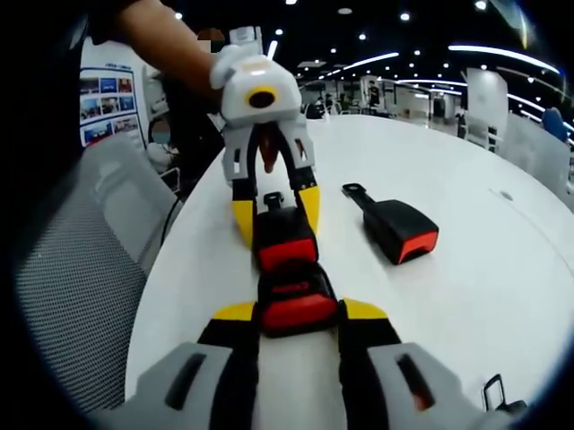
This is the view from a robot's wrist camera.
> What distance separates the spot at pixel <341, 159> from the camera?
38.8 centimeters
> From the camera, how far is the spot at pixel <245, 227>?
18.0 centimeters
> the camera and the spot at pixel <259, 123> less than 10 centimeters apart? True or false?
False
> depth of the spot at pixel <142, 273>
26.1 centimeters
